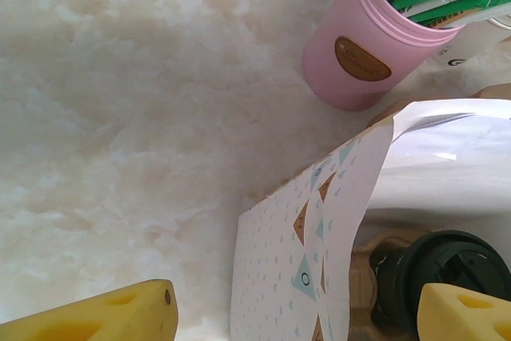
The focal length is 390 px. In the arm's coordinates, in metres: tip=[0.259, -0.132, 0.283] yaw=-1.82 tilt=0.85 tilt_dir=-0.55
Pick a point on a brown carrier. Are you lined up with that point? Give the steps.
Brown carrier: at (366, 265)
Spot straight below the gripper: (196, 297)
Offset right in the image ≈ 0.144 m
Offset up in the image ≈ 0.029 m
Image right, in the arm's axes = (cos(yaw), sin(yaw)) = (cos(-1.82), sin(-1.82)) = (-0.247, -0.969)
Image up, in the arm's axes = (-sin(yaw), cos(yaw)) = (0.969, -0.247)
Move = offset right · image right + offset up · image up = 0.144 · (-0.247, -0.969) + 0.029 · (0.969, -0.247) = (-0.007, -0.147) m
Goal = tip + move = (0.259, -0.132) + (-0.007, -0.147) = (0.252, -0.279) m
Distance to move = √((-0.007)² + (-0.147)²) = 0.147 m
Lined up (within 0.02 m)? 0.147 ≥ 0.02, so no
